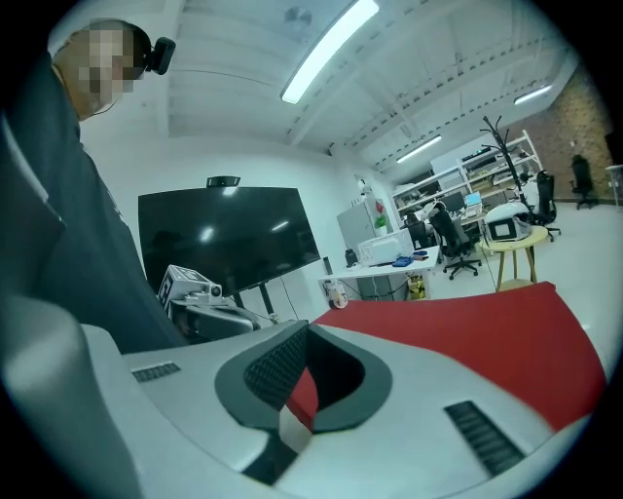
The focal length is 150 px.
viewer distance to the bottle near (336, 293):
80cm
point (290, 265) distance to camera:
113cm
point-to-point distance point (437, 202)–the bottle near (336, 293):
214cm
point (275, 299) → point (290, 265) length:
49cm
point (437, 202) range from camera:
169cm
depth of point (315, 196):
201cm
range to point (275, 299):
139cm
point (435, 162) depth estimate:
333cm
